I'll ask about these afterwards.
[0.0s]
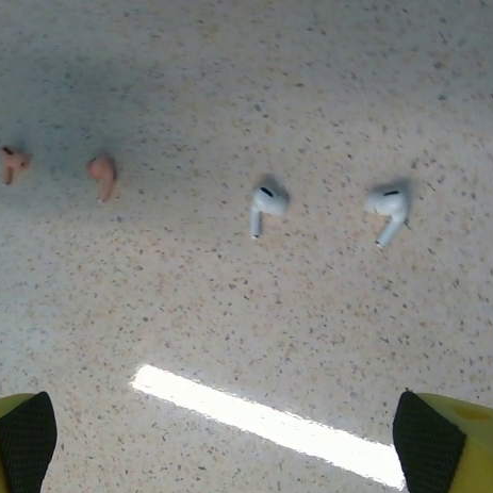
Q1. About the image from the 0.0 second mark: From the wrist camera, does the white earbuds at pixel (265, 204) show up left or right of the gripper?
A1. right

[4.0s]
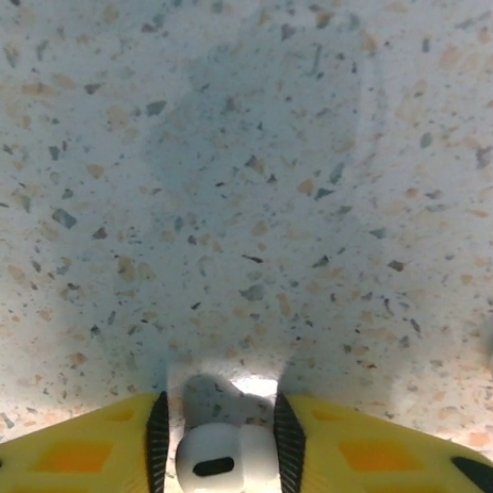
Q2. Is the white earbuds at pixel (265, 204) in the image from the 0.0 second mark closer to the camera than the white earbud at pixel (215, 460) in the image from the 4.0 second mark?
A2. nope

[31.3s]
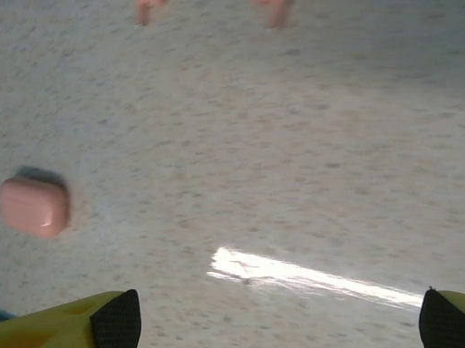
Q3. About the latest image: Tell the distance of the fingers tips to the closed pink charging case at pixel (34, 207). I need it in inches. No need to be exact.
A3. 10

